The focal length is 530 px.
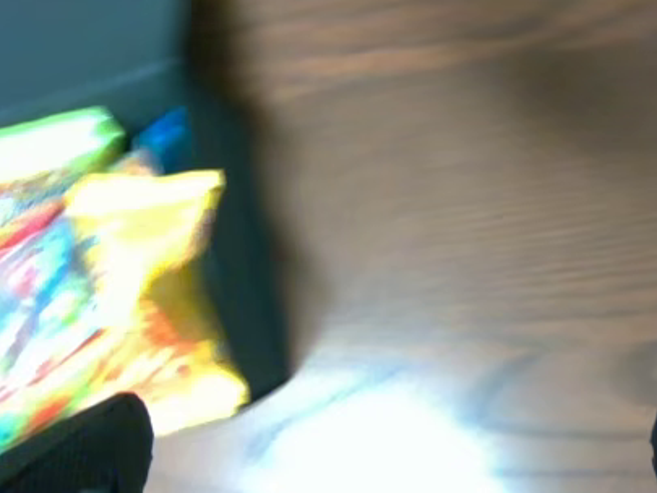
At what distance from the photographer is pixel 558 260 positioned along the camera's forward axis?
298 millimetres

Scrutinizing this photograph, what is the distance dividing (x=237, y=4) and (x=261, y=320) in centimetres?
21.4

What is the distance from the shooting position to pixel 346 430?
1.074 ft

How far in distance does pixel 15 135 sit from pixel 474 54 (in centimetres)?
27.4

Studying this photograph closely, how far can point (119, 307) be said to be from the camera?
257 millimetres

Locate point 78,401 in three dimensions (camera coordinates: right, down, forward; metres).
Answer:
(-0.125, 0.079, 0.285)

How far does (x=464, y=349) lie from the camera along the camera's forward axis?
0.310m

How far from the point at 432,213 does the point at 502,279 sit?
0.192 ft

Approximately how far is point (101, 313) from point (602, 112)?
299mm

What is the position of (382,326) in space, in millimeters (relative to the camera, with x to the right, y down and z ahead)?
(34, 50, 325)

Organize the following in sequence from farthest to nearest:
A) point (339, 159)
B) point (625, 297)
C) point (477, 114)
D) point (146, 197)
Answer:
point (339, 159)
point (477, 114)
point (625, 297)
point (146, 197)

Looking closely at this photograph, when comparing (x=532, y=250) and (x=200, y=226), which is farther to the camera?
(x=532, y=250)

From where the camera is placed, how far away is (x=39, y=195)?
12.17 inches

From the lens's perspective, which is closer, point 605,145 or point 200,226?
point 200,226

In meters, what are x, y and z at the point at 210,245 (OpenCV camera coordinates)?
(-0.061, 0.000, 0.287)

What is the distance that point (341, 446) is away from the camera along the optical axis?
328mm

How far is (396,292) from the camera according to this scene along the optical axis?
0.323 m

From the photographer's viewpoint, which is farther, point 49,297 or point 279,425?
point 279,425

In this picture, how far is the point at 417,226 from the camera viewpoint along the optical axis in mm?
322

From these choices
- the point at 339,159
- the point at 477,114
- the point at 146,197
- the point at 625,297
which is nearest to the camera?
the point at 146,197

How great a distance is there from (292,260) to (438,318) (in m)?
0.100

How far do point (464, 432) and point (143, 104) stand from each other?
26.6 centimetres

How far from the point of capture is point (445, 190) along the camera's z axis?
319 mm
